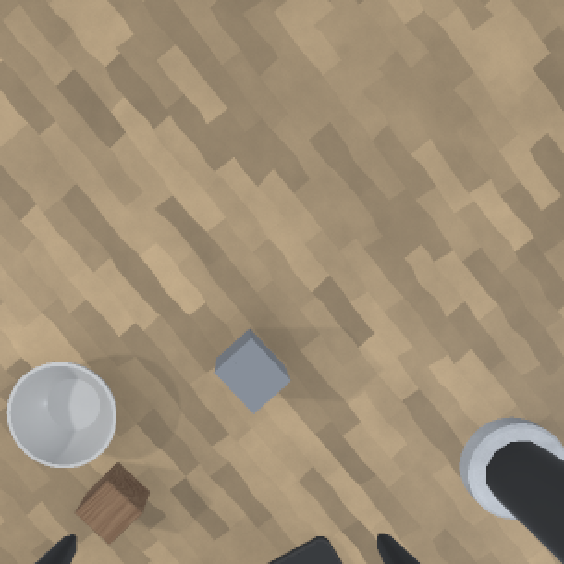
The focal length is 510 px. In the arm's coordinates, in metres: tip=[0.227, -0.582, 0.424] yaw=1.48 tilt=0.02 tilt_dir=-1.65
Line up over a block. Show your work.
Block: at (252, 370)
Where the gripper would land: (233, 334)
Offset right in the picture ≈ 0.015 m
Offset up in the picture ≈ -0.021 m
Picture right, in the arm's axes = (cos(yaw), sin(yaw)) = (cos(1.48), sin(1.48)) = (0.091, 0.996)
Picture up, in the arm's axes = (-sin(yaw), cos(yaw)) = (-0.996, 0.091)
Move = offset right × picture right + offset up × picture up = 0.015 × (0.091, 0.996) + (-0.021) × (-0.996, 0.091) = (0.022, 0.013) m
Target = tip + move = (0.227, -0.582) + (0.022, 0.013) = (0.249, -0.569) m
Distance to move = √(0.022² + 0.013²) = 0.026 m
Already lined up (within 0.02 m)? 0.026 ≥ 0.02, so no
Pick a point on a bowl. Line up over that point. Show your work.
Bowl: at (61, 415)
Where the gripper would land: (233, 334)
Offset right in the picture ≈ -0.156 m
Offset up in the picture ≈ -0.074 m
Picture right, in the arm's axes = (cos(yaw), sin(yaw)) = (cos(1.48), sin(1.48)) = (0.091, 0.996)
Picture up, in the arm's axes = (-sin(yaw), cos(yaw)) = (-0.996, 0.091)
Move = offset right × picture right + offset up × picture up = -0.156 × (0.091, 0.996) + (-0.074) × (-0.996, 0.091) = (0.060, -0.162) m
Target = tip + move = (0.227, -0.582) + (0.060, -0.162) = (0.287, -0.744) m
Distance to move = √(0.060² + (-0.162)²) = 0.173 m
Already lined up (within 0.02 m)? 0.173 ≥ 0.02, so no
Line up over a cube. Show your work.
Cube: at (113, 503)
Where the gripper would land: (233, 334)
Offset right in the picture ≈ -0.102 m
Offset up in the picture ≈ -0.140 m
Picture right, in the arm's axes = (cos(yaw), sin(yaw)) = (cos(1.48), sin(1.48)) = (0.091, 0.996)
Picture up, in the arm's axes = (-sin(yaw), cos(yaw)) = (-0.996, 0.091)
Move = offset right × picture right + offset up × picture up = -0.102 × (0.091, 0.996) + (-0.140) × (-0.996, 0.091) = (0.130, -0.114) m
Target = tip + move = (0.227, -0.582) + (0.130, -0.114) = (0.357, -0.696) m
Distance to move = √(0.130² + (-0.114)²) = 0.173 m
Already lined up (within 0.02 m)? 0.173 ≥ 0.02, so no
